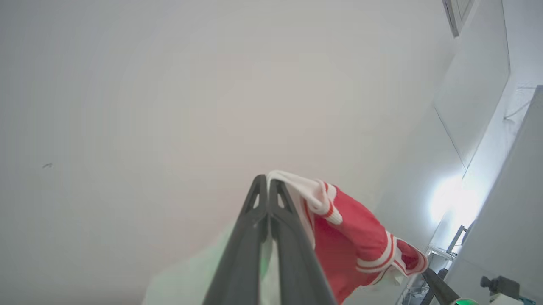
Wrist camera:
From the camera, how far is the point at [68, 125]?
Roughly 227 mm.
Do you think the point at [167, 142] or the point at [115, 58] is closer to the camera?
The point at [115, 58] is in front.
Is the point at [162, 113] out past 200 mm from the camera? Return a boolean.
true
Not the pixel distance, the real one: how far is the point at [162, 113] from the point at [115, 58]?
I'd say 80 mm.
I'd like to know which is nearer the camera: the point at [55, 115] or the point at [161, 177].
The point at [55, 115] is nearer the lens.
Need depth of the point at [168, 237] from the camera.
Estimated at 313 mm.
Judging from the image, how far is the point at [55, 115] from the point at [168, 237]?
213 mm or so.
